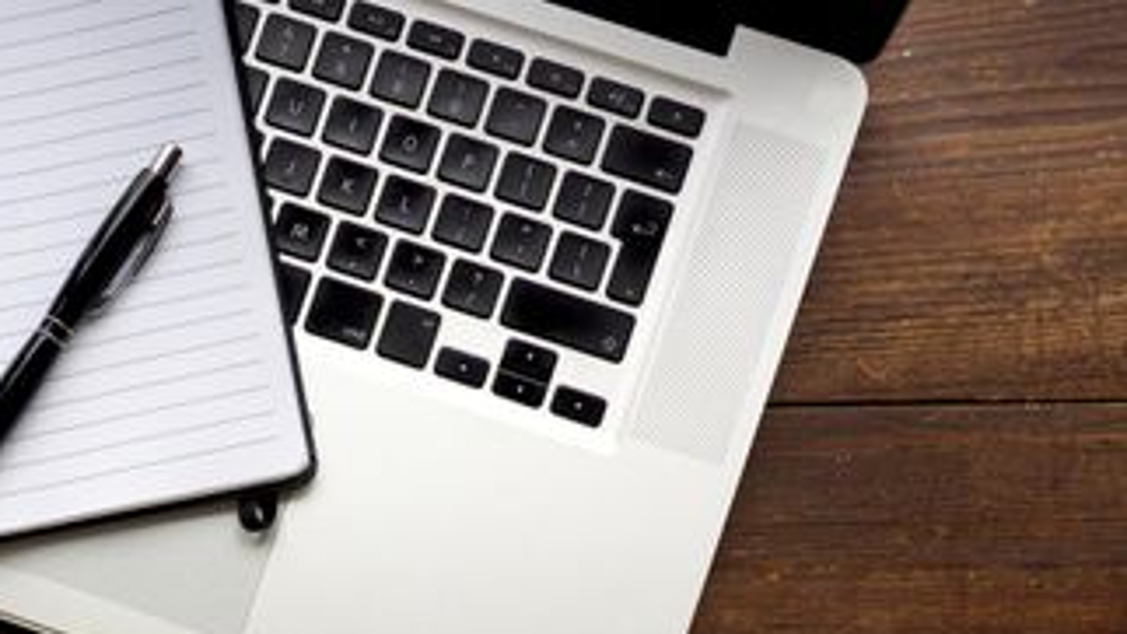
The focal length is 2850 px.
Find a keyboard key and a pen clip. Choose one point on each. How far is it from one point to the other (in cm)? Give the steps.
Keyboard key: pixel (568, 320), depth ≈ 88.3 cm
Pen clip: pixel (138, 257), depth ≈ 89.7 cm
Offset across the image ≈ 13.5 cm
Depth offset = 89.7 - 88.3 = 1.4 cm
Distance = √(offset across the image² + depth offset²) = √(13.5² + 1.4²) = 13.6 cm
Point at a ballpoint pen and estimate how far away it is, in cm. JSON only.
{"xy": [64, 320], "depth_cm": 89.1}
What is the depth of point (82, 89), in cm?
90.3
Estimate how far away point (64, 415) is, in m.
0.90
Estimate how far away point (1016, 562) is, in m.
0.92
